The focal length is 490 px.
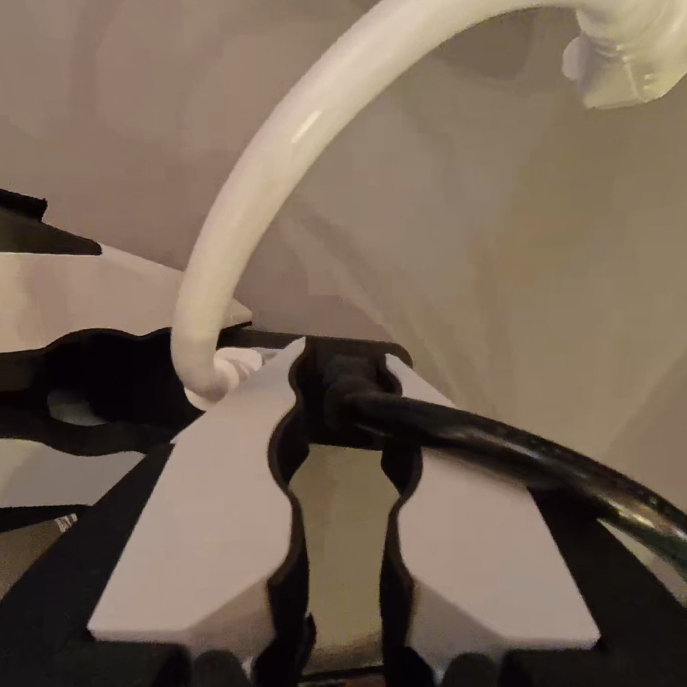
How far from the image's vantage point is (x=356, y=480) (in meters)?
0.195

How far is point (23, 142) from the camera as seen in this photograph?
21.2 cm

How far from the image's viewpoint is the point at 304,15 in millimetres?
200

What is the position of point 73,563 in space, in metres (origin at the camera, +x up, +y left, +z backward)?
(-0.033, 0.039, -0.068)

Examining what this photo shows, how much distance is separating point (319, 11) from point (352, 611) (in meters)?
0.234

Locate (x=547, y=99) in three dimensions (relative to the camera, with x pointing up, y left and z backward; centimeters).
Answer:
(8.5, -7.3, -18.9)

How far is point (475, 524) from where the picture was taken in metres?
0.076

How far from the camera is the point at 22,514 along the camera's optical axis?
150 mm

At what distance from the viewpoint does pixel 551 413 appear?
187 millimetres

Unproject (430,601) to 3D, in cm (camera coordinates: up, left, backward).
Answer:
(-3.6, -1.2, -6.4)

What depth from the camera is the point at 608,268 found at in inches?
7.30

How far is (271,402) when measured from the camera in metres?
0.107

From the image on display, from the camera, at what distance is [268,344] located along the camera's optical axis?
16.8 centimetres
